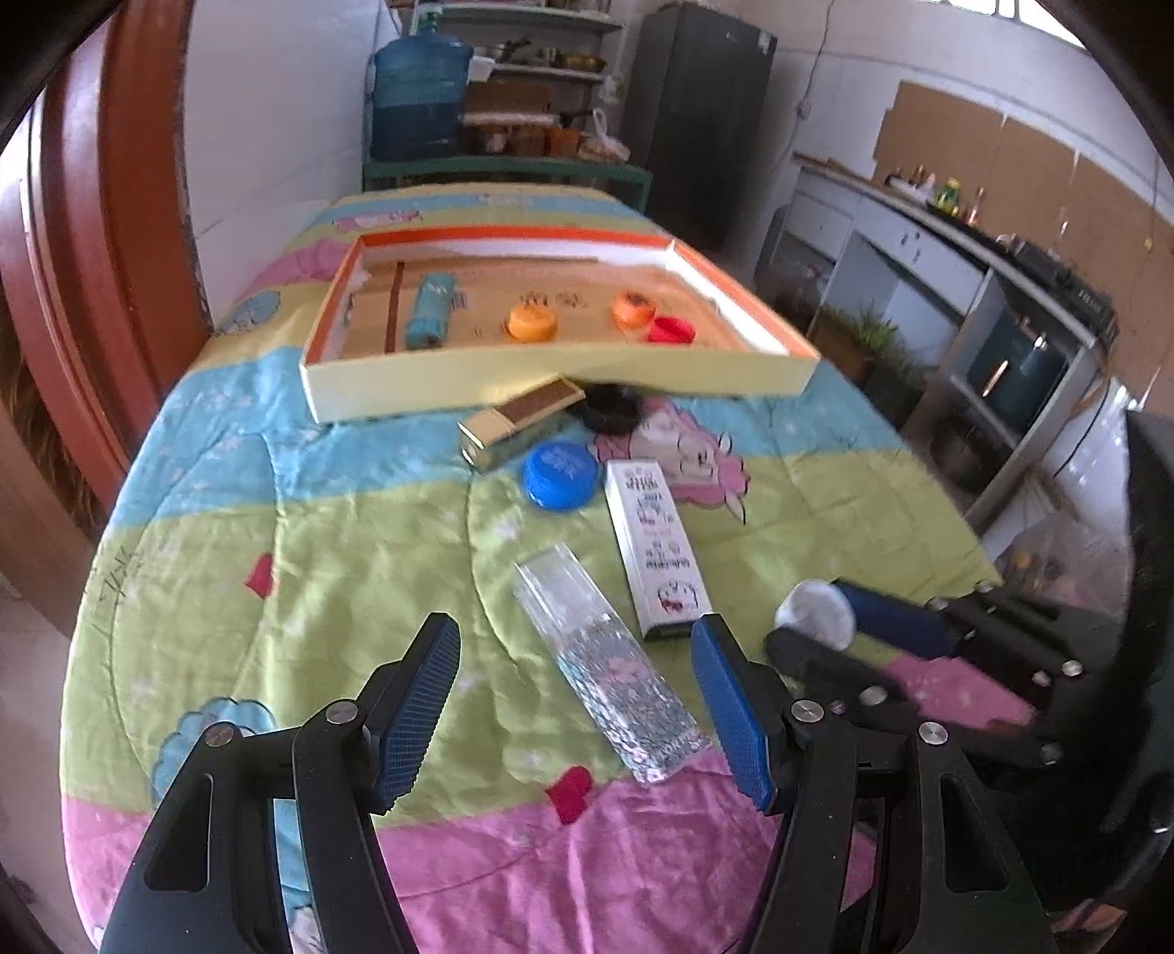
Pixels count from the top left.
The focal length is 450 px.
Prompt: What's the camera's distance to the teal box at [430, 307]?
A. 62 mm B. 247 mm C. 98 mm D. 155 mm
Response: B. 247 mm

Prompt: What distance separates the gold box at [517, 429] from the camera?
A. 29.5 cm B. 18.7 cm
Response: B. 18.7 cm

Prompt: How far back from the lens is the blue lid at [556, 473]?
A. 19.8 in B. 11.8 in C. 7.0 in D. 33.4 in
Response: C. 7.0 in

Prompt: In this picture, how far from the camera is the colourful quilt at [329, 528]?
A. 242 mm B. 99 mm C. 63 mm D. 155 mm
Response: D. 155 mm

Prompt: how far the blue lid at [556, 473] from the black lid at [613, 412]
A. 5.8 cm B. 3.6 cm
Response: A. 5.8 cm

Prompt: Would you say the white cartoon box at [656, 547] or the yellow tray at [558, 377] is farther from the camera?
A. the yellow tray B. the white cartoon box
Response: A. the yellow tray

